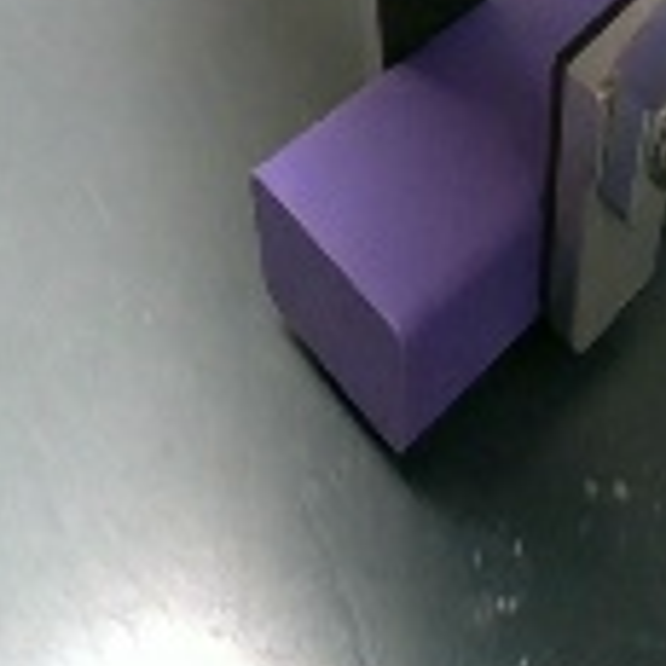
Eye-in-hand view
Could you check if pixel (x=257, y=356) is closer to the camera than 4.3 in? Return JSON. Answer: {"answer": false}
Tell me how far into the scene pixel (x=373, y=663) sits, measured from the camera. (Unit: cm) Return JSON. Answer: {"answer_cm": 12.0}
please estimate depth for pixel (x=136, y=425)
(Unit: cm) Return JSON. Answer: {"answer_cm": 14.1}
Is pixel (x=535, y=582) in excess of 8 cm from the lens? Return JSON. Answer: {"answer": true}
